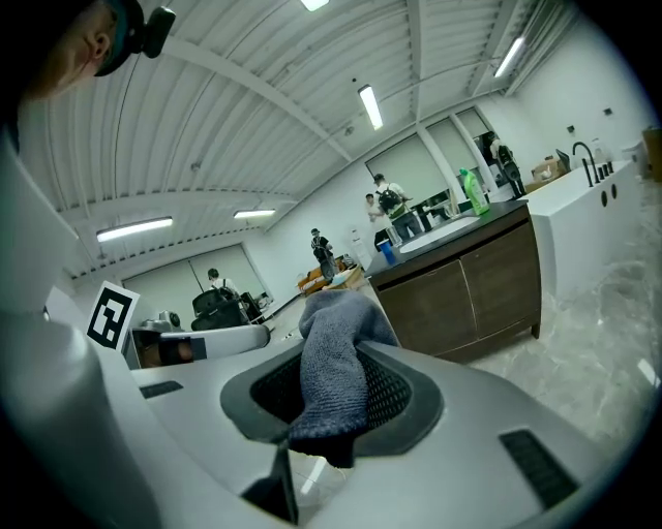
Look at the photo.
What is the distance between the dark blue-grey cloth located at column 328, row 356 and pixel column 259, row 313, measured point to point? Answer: Approx. 4.13 m.
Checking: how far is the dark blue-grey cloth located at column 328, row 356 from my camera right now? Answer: Approx. 0.07 m.
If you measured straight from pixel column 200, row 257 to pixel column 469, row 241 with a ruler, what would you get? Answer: Approx. 4.96 m.
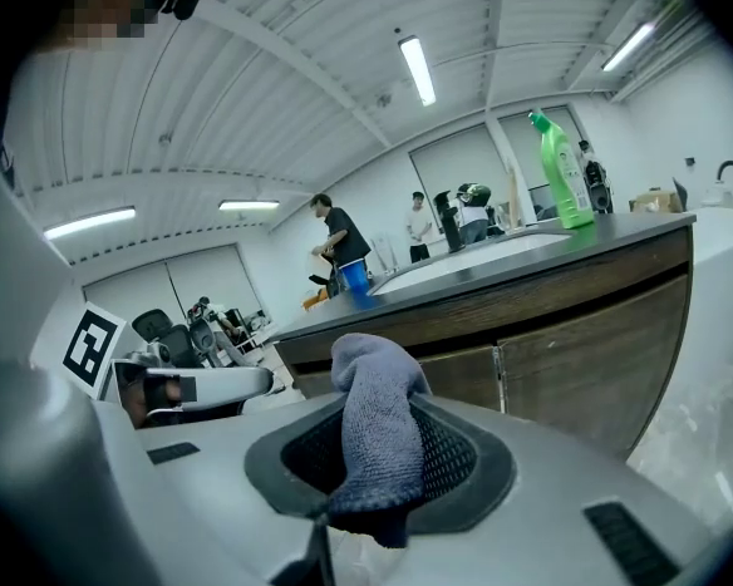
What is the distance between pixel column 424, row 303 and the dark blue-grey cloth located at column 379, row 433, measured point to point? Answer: Approx. 0.18 m.
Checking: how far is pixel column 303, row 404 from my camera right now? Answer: Approx. 0.08 m.
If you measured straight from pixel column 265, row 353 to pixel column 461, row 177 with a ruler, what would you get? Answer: Approx. 4.94 m.
